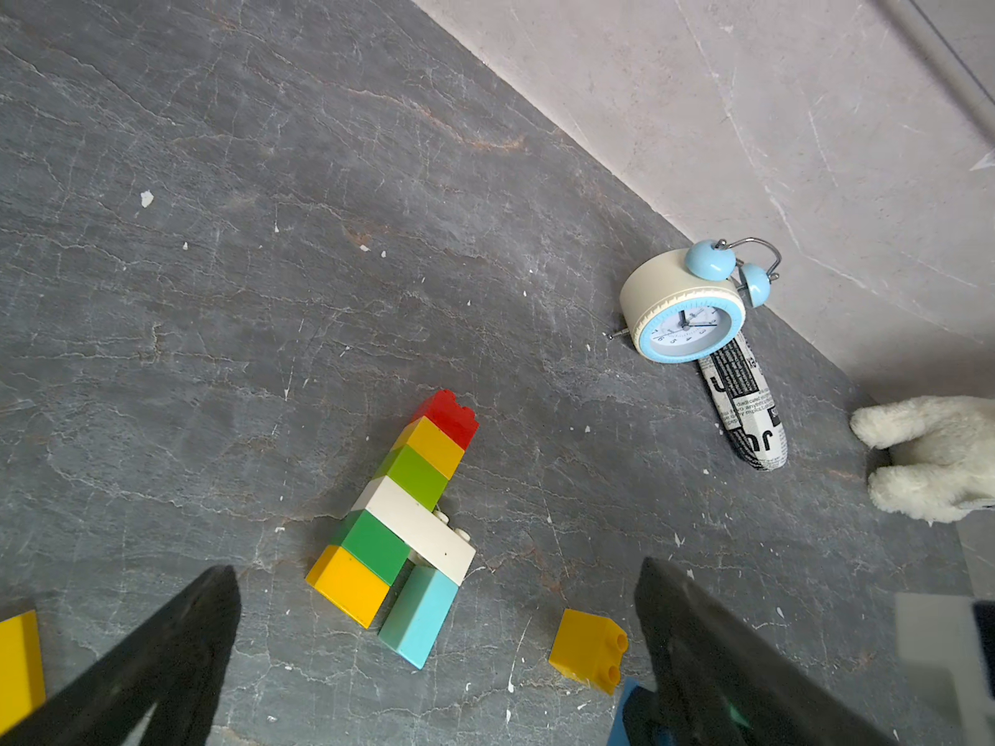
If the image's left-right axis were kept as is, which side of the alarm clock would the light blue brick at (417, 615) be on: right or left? Left
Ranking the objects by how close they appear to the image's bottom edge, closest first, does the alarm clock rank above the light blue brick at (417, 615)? No
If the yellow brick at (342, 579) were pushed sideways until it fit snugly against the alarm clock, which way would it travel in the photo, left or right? Right
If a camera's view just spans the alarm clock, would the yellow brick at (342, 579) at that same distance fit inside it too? Yes
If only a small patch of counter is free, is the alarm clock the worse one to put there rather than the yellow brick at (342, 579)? Yes
